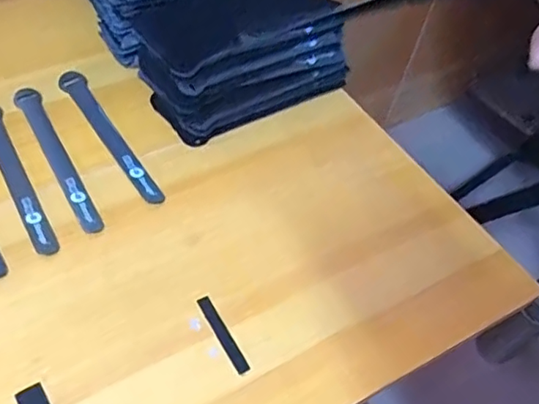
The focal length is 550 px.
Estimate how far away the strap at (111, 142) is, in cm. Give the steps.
Edges: (65, 72), (162, 203)
Real size ≈ 15.5 cm
Apparent size = sqrt((162 - 65)^2 + (203 - 72)^2) = 163 px
Distance = focal length * real size / apparent size = 550 * 15.5 / 163 = 52.3 cm
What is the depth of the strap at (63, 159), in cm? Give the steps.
Edges: (22, 88), (94, 233)
Real size ≈ 14.9 cm
Apparent size = sqrt((94 - 22)^2 + (233 - 88)^2) = 162 px
Distance = focal length * real size / apparent size = 550 * 14.9 / 162 = 50.6 cm
